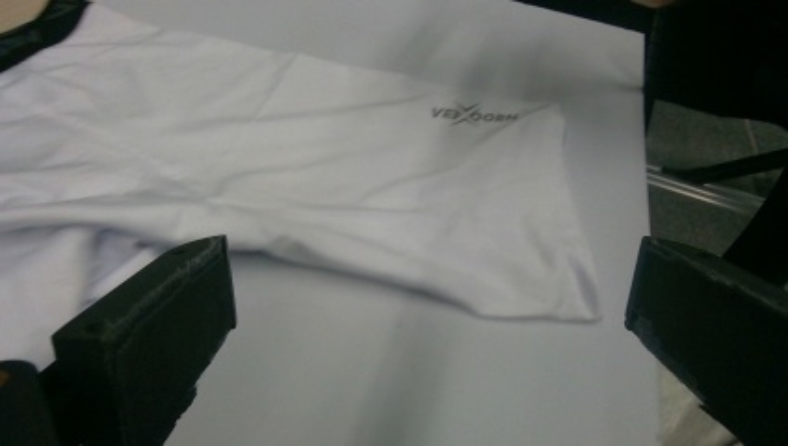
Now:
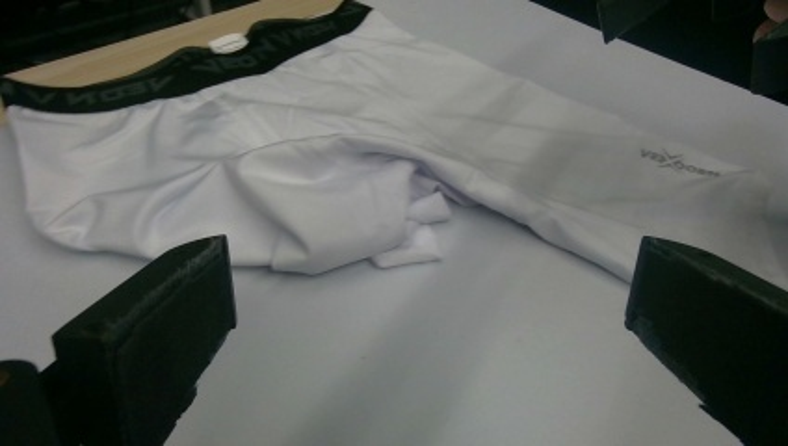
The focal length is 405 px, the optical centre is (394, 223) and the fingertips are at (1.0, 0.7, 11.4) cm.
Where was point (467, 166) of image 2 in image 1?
[176, 204]
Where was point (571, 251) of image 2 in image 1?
[327, 268]
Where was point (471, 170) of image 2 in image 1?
[179, 209]
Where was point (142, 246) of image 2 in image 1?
out of view
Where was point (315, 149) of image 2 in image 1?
out of view
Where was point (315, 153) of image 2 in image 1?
out of view
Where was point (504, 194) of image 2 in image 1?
[225, 226]
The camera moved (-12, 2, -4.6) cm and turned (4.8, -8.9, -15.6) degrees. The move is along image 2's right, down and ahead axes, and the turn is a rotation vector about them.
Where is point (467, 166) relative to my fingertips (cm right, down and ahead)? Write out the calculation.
Match in image 1: (176, 204)
Lens distortion: small
Without the rotation = (176, 204) rotated by (-4.8, 8.9, 15.6) degrees = (259, 192)
Shift in x = 259 - 467 = -208 px
Pixels from centre = 259 - 394 = -135 px
Depth = (focal length * move right - pixels from centre * move ahead) / shift = (405 * (-12) - (-135) * (-4.6)) / (-208) = (-4860 - 621) / (-208) = -5481 / (-208) = 26.4 cm
Right of the camera = (x - centre x) * depth / focal length = (467 - 394) * 26.4 / 405 = 4.8 cm
Down from the camera = (y - centre y) * depth / focal length = (166 - 223) * 26.4 / 405 = -3.7 cm
Offset = (right, down, depth) - fingertips = (4.8, -3.7, 26.4) - (1.0, 0.7, 11.4) = (3.8, -4.4, 15.0) cm
Is that point where the fingertips would close? no
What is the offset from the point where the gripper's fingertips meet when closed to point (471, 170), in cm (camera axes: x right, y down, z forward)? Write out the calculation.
Match in image 1: (179, 209)
Lens distortion: small
Without the rotation = (179, 209) rotated by (-4.8, 8.9, 15.6) degrees = (260, 197)
Shift in x = 260 - 471 = -211 px
Pixels from centre = 260 - 394 = -134 px
Depth = (focal length * move right - pixels from centre * move ahead) / shift = (405 * (-12) - (-134) * (-4.6)) / (-211) = (-4860 - 616.4) / (-211) = -5476.4 / (-211) = 26.0 cm
Right of the camera = (x - centre x) * depth / focal length = (471 - 394) * 26.0 / 405 = 4.9 cm
Down from the camera = (y - centre y) * depth / focal length = (170 - 223) * 26.0 / 405 = -3.4 cm
Offset = (right, down, depth) - fingertips = (4.9, -3.4, 26.0) - (1.0, 0.7, 11.4) = (3.9, -4.1, 14.6) cm
Is that point where the fingertips would close? no
